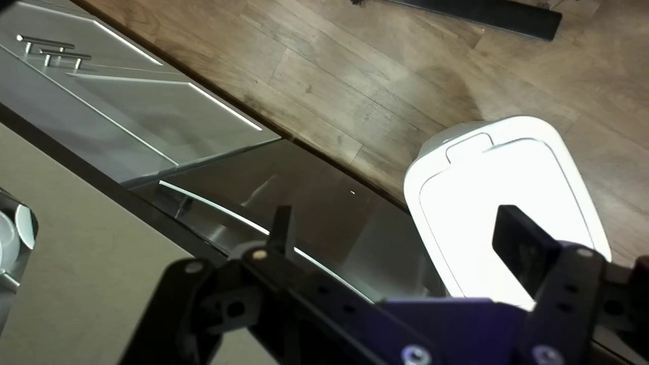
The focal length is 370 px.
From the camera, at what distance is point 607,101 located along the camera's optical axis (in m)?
1.134

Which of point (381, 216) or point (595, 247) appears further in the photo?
point (381, 216)

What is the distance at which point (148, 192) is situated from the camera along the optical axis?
2.135 feet

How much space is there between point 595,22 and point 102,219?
4.463 feet

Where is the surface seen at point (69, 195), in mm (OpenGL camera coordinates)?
(-394, -18, -572)

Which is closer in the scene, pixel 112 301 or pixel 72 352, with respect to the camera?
pixel 112 301

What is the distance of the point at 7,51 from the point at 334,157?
95.0cm

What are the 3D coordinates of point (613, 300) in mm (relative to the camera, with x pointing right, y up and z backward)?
(87, -35, -112)

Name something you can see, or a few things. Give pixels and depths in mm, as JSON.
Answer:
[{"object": "white bin", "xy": [487, 194], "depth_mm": 726}, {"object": "purplish palm", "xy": [467, 321], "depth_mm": 90}]

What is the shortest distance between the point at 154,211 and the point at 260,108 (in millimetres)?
886

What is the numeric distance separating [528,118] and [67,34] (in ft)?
4.165

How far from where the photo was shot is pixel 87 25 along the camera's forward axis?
1298 mm

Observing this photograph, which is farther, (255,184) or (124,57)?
(124,57)

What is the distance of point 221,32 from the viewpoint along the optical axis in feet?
4.496

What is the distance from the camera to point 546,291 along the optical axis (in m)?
0.092

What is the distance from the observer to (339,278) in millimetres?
571

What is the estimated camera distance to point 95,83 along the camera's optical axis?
92.4 cm

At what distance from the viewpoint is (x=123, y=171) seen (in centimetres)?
67.7
